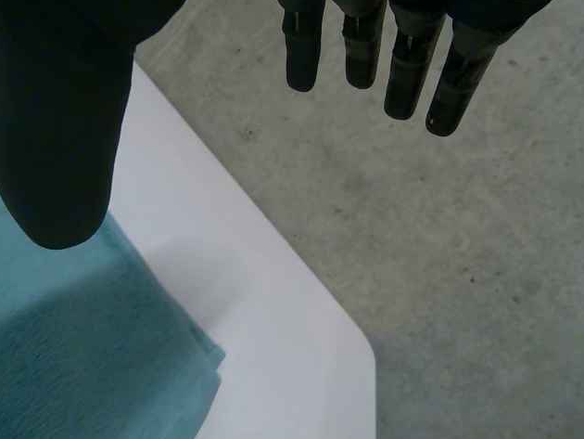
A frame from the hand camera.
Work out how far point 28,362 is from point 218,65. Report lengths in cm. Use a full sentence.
The distance separating point 28,362 and point 218,65 is roughly 54.0 cm.
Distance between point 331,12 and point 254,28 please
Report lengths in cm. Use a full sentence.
Going straight from point 331,12 to point 254,28 covers 12.5 cm.
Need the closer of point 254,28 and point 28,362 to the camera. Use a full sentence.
Of point 28,362 and point 254,28, the one nearer the lens is point 28,362.
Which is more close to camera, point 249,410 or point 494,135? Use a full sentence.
Depth-wise, of point 249,410 and point 494,135, the nearer is point 249,410.
